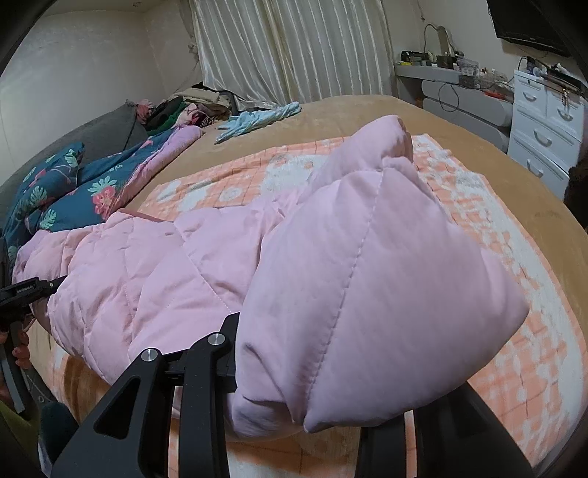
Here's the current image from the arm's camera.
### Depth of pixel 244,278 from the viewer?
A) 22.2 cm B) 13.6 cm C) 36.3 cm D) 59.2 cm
B) 13.6 cm

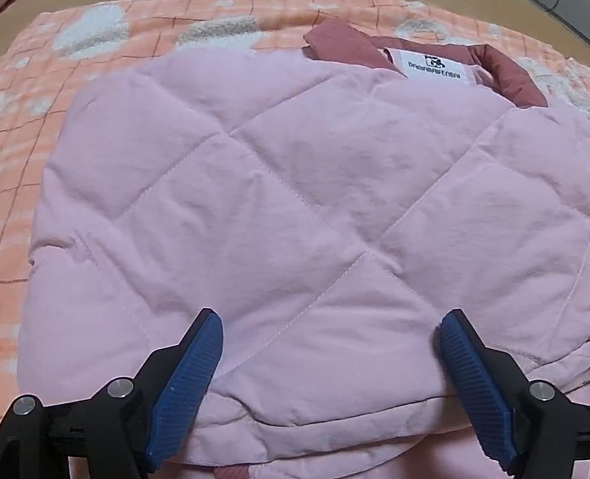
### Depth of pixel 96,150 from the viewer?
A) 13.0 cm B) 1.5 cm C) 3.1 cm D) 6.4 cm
A) 13.0 cm

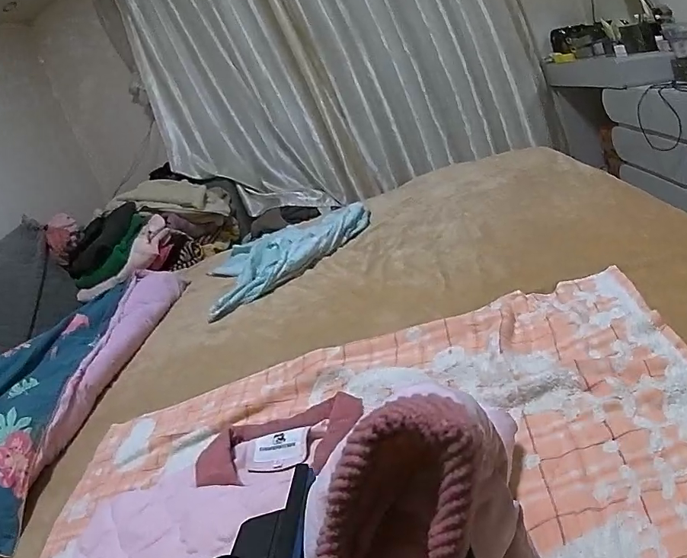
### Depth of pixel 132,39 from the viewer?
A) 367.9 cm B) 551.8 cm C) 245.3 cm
C) 245.3 cm

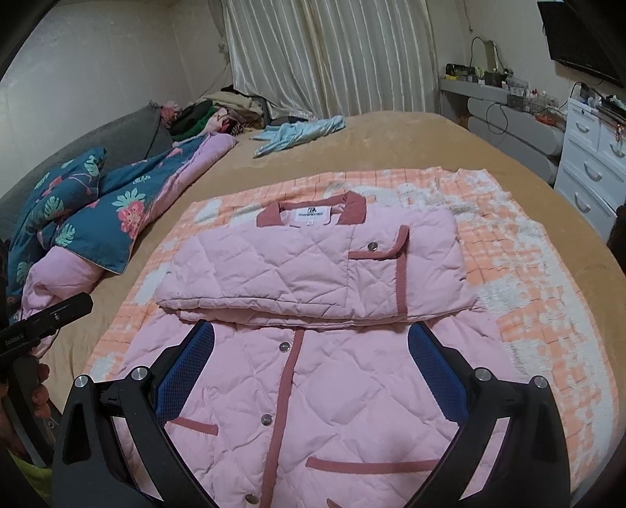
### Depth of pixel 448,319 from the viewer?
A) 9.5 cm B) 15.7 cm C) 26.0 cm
C) 26.0 cm

